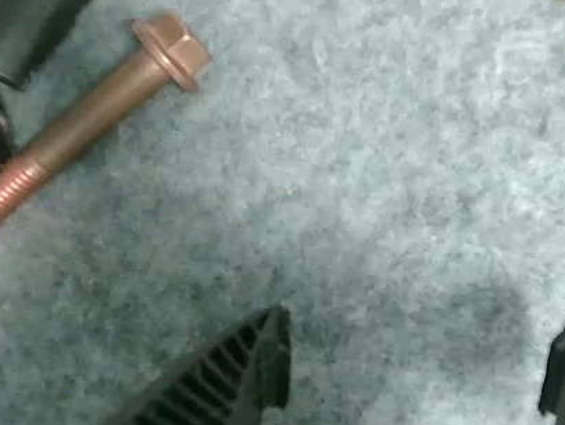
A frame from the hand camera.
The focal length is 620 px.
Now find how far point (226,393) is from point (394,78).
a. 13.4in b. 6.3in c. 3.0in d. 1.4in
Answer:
c
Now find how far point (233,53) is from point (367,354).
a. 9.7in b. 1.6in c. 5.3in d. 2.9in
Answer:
d
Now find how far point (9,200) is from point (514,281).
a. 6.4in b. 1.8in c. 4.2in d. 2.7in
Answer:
c
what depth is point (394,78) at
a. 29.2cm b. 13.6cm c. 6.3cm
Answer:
b
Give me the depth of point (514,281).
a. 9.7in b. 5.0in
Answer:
b
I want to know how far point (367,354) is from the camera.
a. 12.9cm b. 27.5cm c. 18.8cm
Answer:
a
